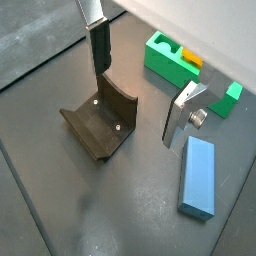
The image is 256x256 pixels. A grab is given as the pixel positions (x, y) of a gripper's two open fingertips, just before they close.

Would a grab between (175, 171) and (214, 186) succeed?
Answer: Yes

